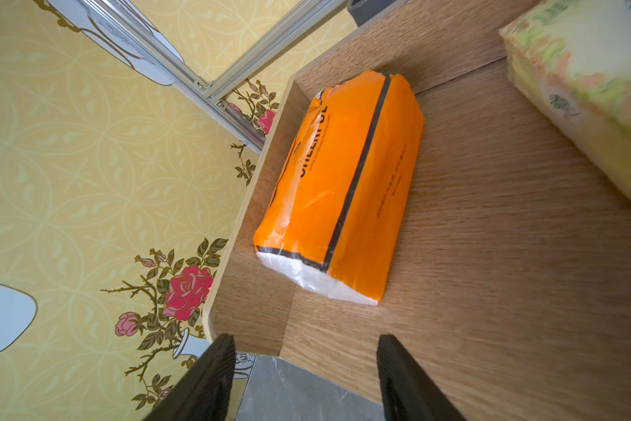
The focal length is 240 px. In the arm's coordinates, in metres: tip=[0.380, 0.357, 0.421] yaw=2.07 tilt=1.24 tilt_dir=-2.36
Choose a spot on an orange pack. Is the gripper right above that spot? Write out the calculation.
Orange pack: pixel (340, 189)
Spot straight below the gripper: (394, 372)
Gap right in the image: about 0.018 m (as if seen from straight overhead; perspective puts the point's pixel left of the landing spot)
Gap up in the image: about 0.080 m
Image right, in the arm's axes = (cos(yaw), sin(yaw)) = (cos(2.07), sin(2.07)) = (-0.479, 0.878)
Image up, in the arm's axes = (-sin(yaw), cos(yaw)) = (-0.878, -0.479)
Move = gap right * image right + gap up * image up = 0.018 * (-0.479, 0.878) + 0.080 * (-0.878, -0.479) = (-0.079, -0.023) m
Goal = tip + move = (0.380, 0.357) + (-0.079, -0.023) = (0.301, 0.334) m
Length of the move = sqrt((-0.079)^2 + (-0.023)^2) = 0.082 m
Lined up (within 0.02 m)? 0.082 >= 0.02, so no
